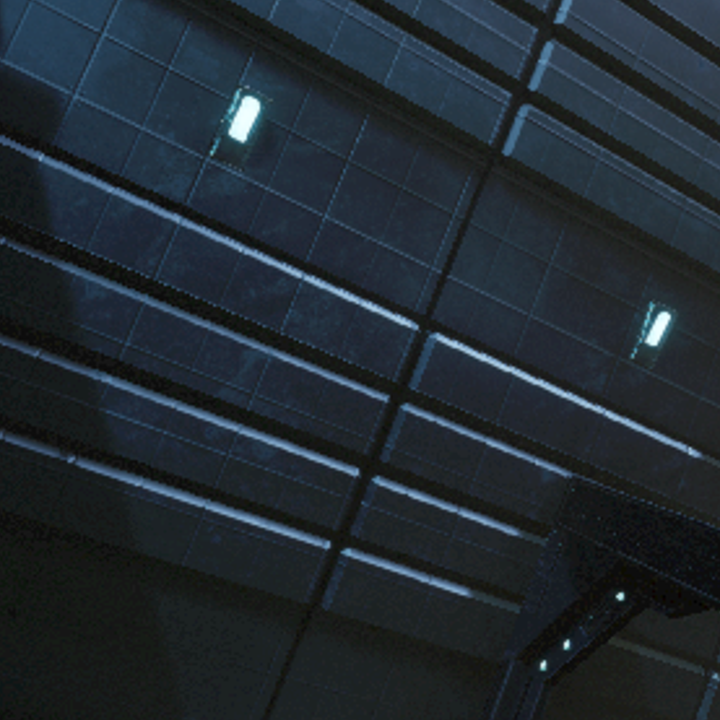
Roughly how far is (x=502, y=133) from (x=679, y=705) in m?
8.31

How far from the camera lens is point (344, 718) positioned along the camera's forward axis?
10.4 metres

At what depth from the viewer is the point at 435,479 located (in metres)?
10.3

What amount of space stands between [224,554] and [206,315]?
2.73 m

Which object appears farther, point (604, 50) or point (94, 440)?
point (604, 50)

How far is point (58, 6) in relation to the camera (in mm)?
8940

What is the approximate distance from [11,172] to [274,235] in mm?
2819

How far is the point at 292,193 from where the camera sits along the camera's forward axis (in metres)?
9.79

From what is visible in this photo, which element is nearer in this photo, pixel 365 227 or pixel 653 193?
pixel 365 227

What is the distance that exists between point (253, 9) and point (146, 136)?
187cm

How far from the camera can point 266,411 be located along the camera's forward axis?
9650 mm

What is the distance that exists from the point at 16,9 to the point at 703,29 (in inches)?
340

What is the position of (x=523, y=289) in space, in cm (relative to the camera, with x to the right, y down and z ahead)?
(216, -93, 1075)

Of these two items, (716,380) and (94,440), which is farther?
(716,380)

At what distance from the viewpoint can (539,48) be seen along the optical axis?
34.8 ft

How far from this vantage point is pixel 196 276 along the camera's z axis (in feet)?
30.6

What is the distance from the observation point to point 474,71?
10.2 meters

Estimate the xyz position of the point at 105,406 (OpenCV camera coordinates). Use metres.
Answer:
(-2.71, 0.49, 9.14)

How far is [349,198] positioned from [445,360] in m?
2.29

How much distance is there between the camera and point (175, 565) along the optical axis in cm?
949

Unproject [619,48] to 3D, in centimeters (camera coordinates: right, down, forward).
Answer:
(345, -412, 1070)

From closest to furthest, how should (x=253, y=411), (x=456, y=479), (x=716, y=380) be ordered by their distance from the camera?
(x=253, y=411), (x=456, y=479), (x=716, y=380)

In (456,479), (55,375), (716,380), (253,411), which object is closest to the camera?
(55,375)
